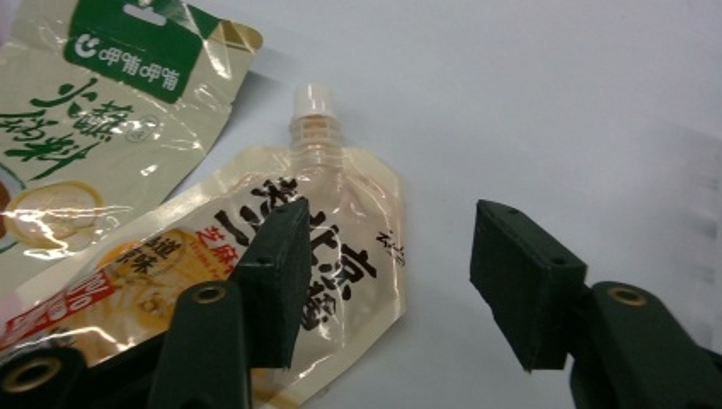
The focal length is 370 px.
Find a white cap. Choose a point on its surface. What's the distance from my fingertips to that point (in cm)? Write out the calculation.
Where the fingertips would meet: pixel (389, 225), depth ~ 11.2 cm
White cap: pixel (314, 101), depth ~ 18.2 cm
Forward = object depth - fingertip depth = 18.2 - 11.2 = 7.0 cm
Right of the fingertips ~ -3.1 cm
Down from the fingertips ~ -5.7 cm
Total distance = sqrt(forward**2 + right**2 + down**2) = sqrt(7.0**2 + (-3.1)**2 + (-5.7)**2) = 9.5 cm
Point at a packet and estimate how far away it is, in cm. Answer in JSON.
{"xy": [179, 247], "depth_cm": 13.2}
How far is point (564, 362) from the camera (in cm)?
7.2
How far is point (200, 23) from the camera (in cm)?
18.0
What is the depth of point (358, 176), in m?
0.16
